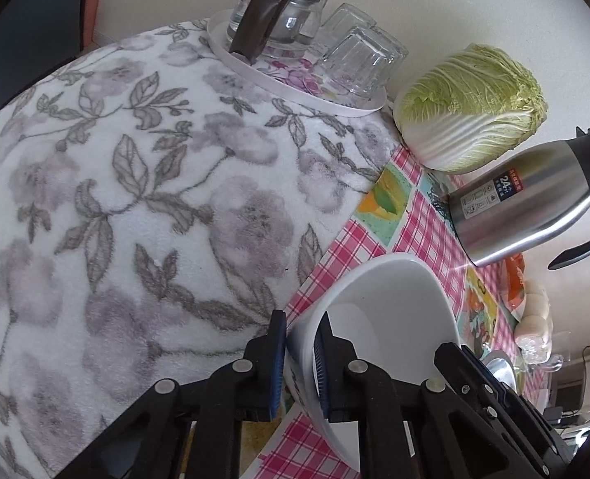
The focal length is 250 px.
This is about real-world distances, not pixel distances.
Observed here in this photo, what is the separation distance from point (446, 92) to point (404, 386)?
0.285 m

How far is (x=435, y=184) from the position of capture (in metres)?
0.315

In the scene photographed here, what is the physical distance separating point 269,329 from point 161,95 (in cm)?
20.7

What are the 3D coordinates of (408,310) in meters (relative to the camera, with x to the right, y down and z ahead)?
(0.074, 0.046, 0.149)

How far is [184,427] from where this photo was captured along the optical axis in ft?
0.190

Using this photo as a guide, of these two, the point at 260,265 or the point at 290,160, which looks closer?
the point at 260,265

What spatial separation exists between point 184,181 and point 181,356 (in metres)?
0.110

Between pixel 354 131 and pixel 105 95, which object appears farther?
pixel 354 131

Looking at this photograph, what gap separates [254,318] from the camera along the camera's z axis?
145mm

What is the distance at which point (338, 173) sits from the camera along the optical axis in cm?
22.3

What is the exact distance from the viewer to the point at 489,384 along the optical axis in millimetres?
91

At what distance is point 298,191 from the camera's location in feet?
0.637

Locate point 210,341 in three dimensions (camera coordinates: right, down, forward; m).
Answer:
(-0.048, 0.057, 0.128)

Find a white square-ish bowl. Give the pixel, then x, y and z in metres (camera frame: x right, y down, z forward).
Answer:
(391, 311), at (0.065, 0.048, 0.157)

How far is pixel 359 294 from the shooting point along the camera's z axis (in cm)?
15.4

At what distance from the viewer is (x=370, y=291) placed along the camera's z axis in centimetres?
15.2

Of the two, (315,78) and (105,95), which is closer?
(105,95)

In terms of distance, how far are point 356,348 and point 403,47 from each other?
14.62 inches
